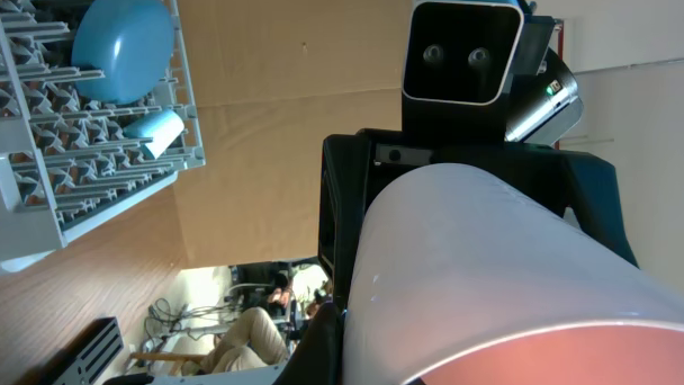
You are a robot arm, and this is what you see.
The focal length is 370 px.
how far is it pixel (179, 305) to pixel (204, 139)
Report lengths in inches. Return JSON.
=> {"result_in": 98.6}
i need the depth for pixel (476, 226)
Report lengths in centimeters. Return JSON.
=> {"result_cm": 8.3}
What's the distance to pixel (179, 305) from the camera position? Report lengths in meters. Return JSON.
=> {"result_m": 2.947}
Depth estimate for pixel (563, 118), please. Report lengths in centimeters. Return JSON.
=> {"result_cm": 22.3}
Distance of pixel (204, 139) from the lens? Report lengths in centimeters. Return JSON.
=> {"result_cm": 88.5}
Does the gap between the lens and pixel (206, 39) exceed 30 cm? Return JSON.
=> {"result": true}
